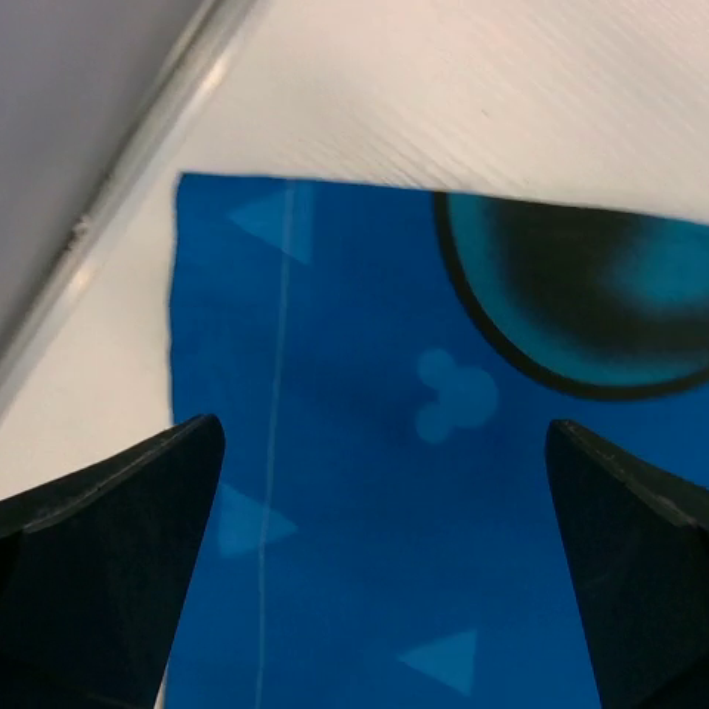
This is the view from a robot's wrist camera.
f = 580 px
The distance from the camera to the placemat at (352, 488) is 23cm.
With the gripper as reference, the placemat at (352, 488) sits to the left.
